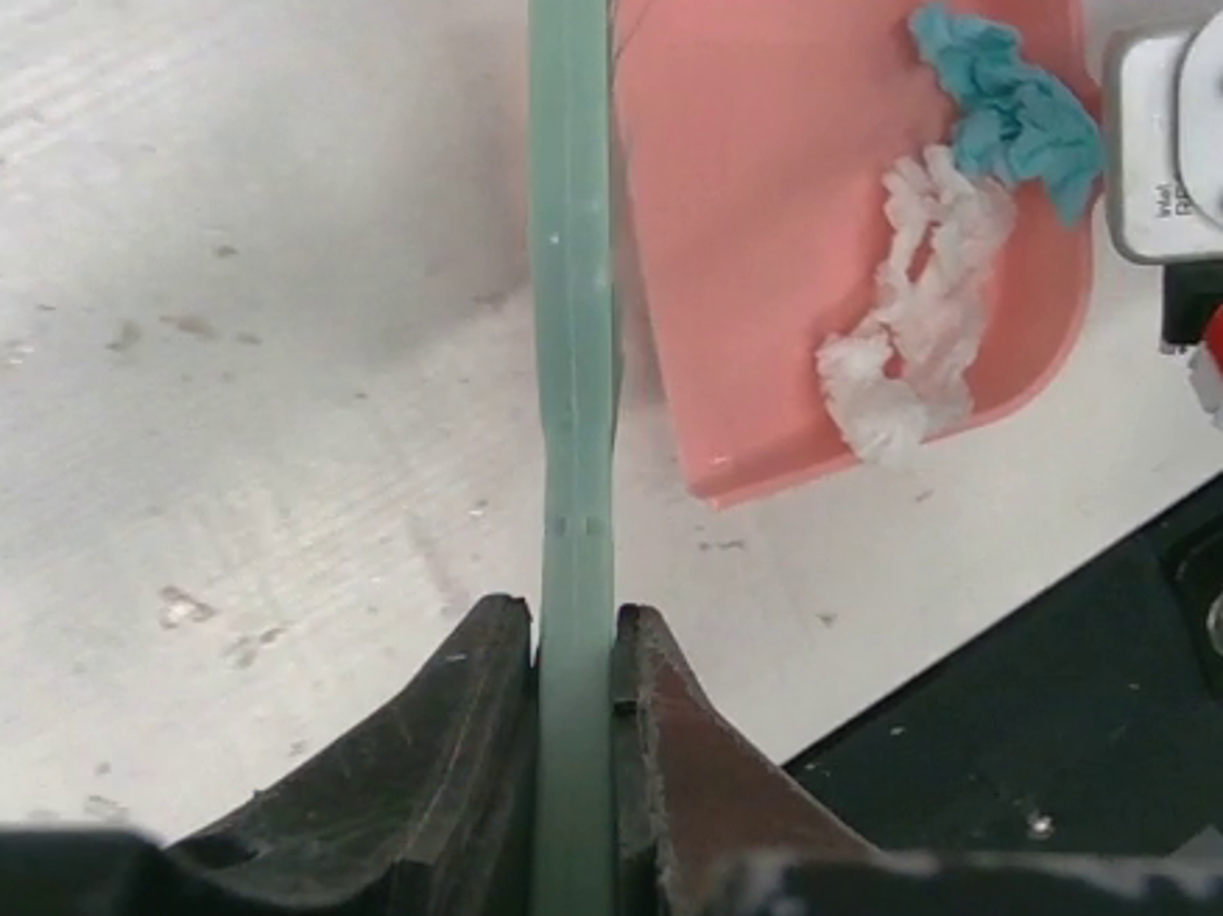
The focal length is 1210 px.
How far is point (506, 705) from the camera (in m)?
0.105
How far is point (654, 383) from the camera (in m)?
0.353
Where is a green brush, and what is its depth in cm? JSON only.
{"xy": [562, 68], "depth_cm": 13.1}
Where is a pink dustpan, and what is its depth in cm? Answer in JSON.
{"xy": [777, 87], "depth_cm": 33.3}
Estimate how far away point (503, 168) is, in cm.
32.5
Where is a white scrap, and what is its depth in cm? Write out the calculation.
Location: (917, 333)
Opposite edges: (876, 463), (947, 149)
Apparent size = √((947 - 876)² + (463 - 149)²) = 322 px
Real size ≈ 9.1 cm
Depth = focal length × real size / apparent size = 1210 × 9.1 / 322 = 34.2 cm
